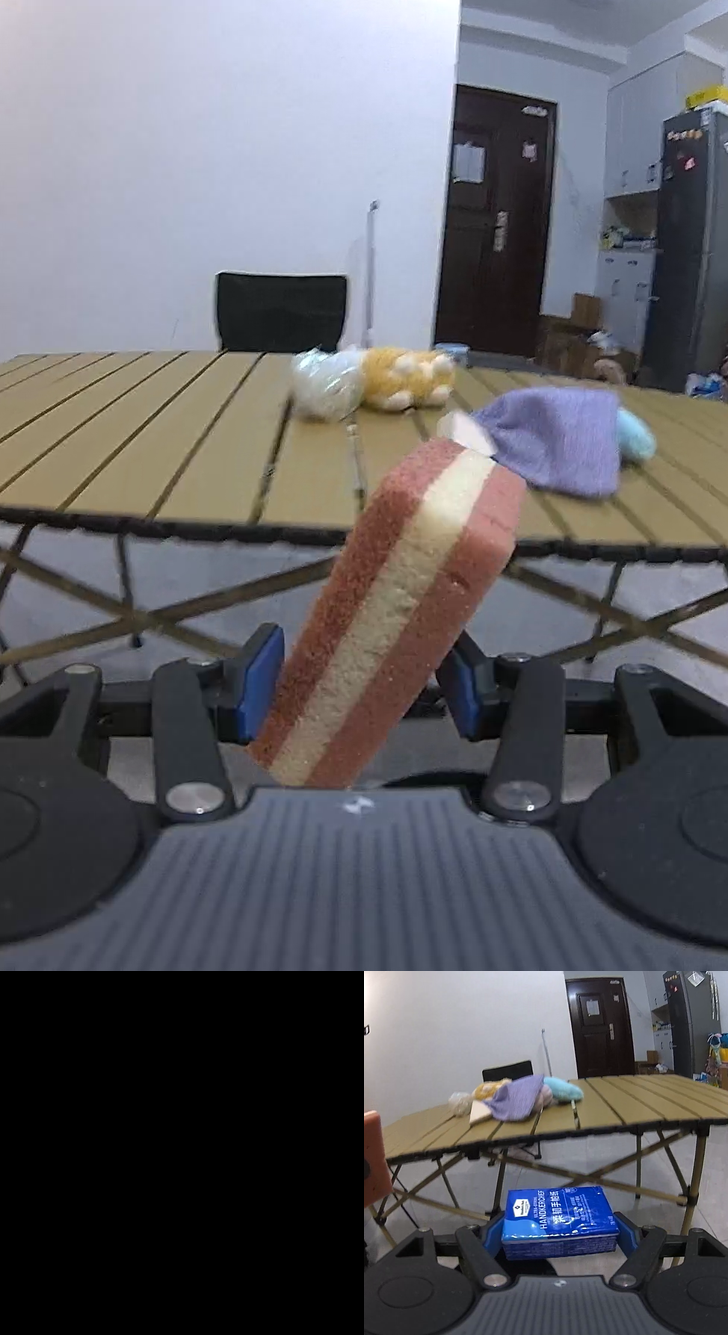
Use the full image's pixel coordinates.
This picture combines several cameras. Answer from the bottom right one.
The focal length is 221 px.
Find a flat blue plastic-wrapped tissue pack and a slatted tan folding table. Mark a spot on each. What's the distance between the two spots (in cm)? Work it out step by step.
Flat blue plastic-wrapped tissue pack: pixel (561, 1224), depth ~ 11.9 cm
Slatted tan folding table: pixel (664, 1104), depth ~ 33.3 cm
Offset across the image ~ 21.9 cm
Depth offset = 33.3 - 11.9 = 21.4 cm
Straight-line distance = sqrt(offset across the image**2 + depth offset**2) = sqrt(21.9**2 + 21.4**2) = 30.6 cm
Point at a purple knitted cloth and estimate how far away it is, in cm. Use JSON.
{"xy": [516, 1099], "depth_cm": 33.2}
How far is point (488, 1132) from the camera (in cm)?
31.0
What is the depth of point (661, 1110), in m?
0.30
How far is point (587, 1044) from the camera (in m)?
3.65
